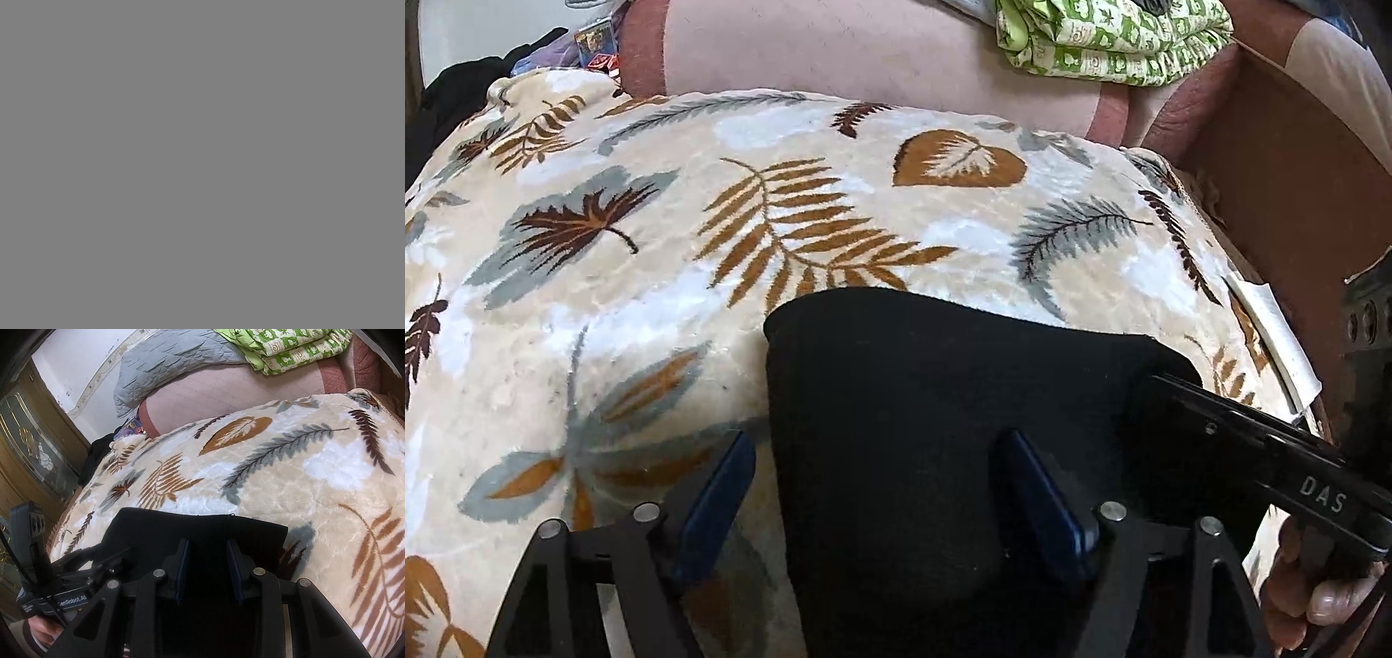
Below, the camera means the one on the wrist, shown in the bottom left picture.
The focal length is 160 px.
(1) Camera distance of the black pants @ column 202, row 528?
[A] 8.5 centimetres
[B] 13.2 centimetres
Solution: B
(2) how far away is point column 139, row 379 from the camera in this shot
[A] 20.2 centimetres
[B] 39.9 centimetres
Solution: B
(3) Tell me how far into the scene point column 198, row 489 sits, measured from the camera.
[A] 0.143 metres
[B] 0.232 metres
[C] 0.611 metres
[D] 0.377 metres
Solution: B
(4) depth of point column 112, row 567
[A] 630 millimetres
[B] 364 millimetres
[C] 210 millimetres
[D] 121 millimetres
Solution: D
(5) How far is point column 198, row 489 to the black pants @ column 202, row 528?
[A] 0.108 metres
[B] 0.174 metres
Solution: A
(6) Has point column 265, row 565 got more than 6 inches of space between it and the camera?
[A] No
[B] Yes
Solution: A
